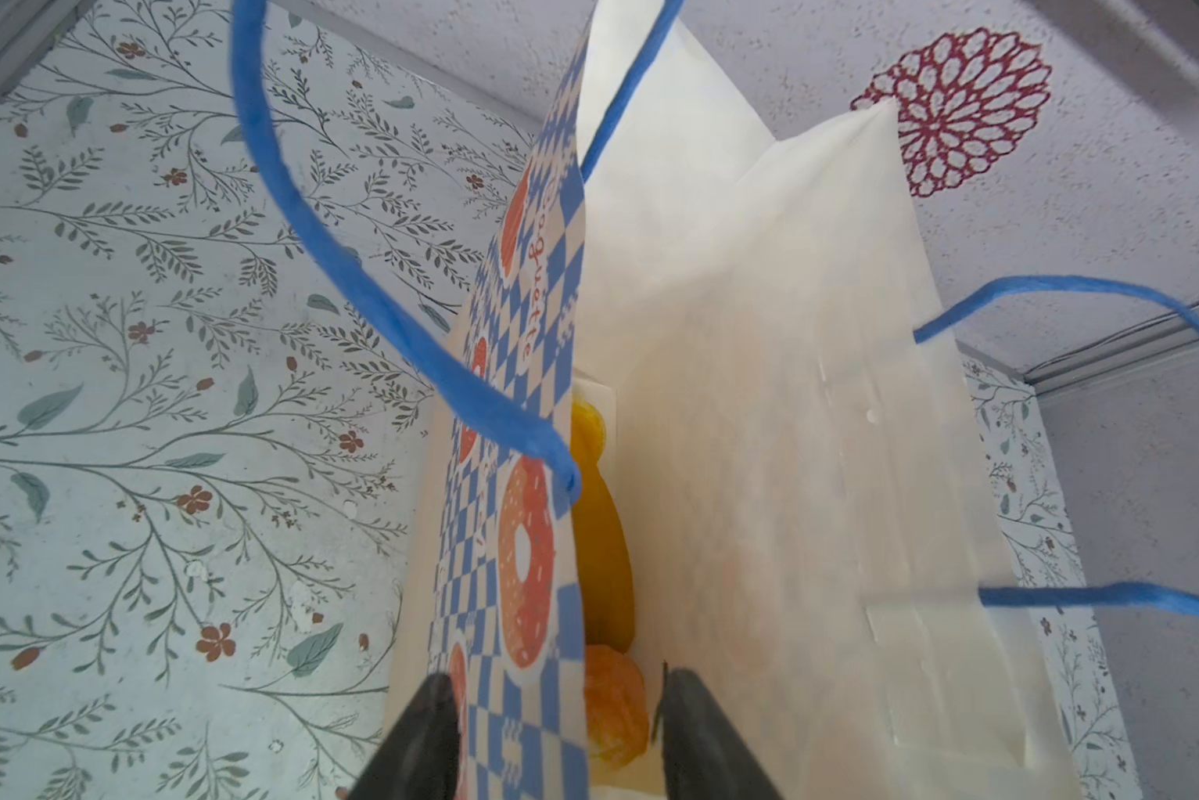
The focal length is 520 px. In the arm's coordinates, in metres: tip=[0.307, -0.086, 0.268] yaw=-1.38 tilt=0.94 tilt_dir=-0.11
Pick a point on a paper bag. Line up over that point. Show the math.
Paper bag: at (722, 279)
Where the gripper would land: (561, 704)
Gap right in the image ≈ 0.125 m
Gap up in the image ≈ 0.174 m
Image right, in the arm's axes = (cos(yaw), sin(yaw)) = (cos(-1.38), sin(-1.38)) = (0.190, -0.982)
Image up, in the arm's axes = (-sin(yaw), cos(yaw)) = (0.982, 0.190)
Move = gap right * image right + gap up * image up = 0.125 * (0.190, -0.982) + 0.174 * (0.982, 0.190) = (0.195, -0.090) m
Target = tip + move = (0.307, -0.086) + (0.195, -0.090) = (0.502, -0.176) m
Distance to move = sqrt(0.195^2 + (-0.090)^2) = 0.215 m
Lined up already (within 0.02 m)? 0.215 >= 0.02, so no
